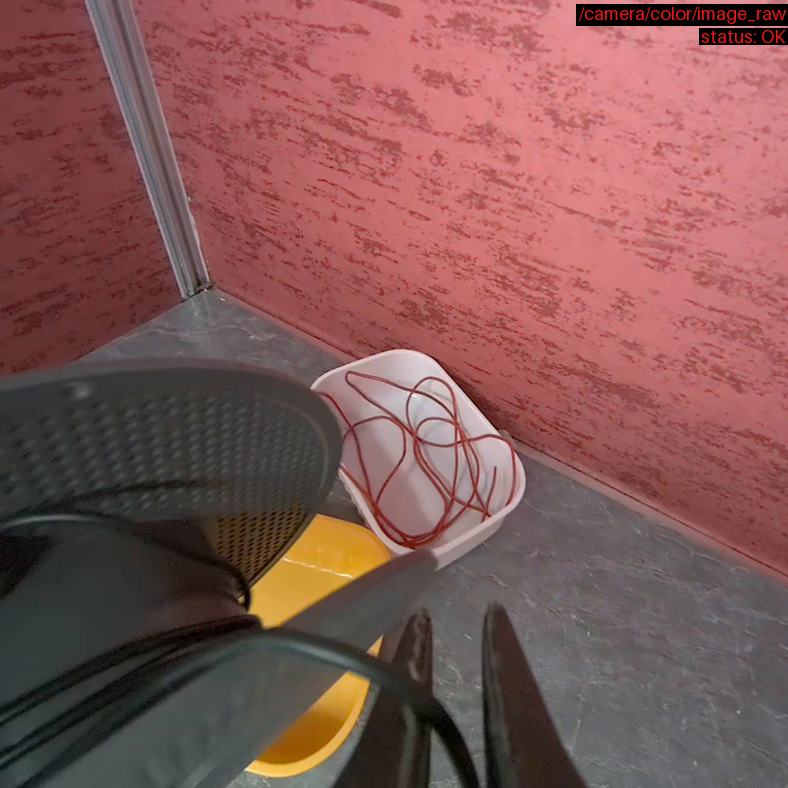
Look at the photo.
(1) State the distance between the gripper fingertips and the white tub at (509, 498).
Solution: About 34.1 cm straight-line.
